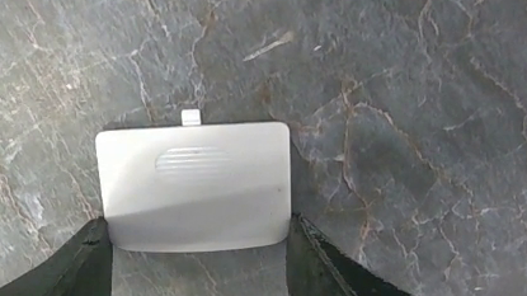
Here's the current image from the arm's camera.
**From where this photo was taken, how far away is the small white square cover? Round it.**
14 centimetres

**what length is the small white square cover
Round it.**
5 centimetres

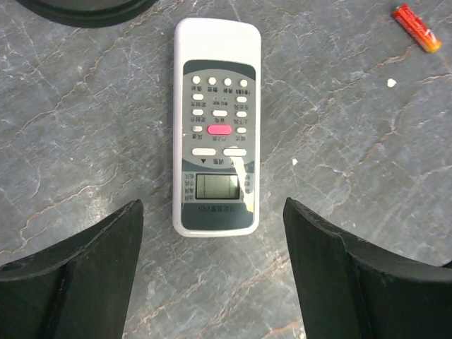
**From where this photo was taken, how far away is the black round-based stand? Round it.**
17 centimetres

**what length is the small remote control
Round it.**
13 centimetres

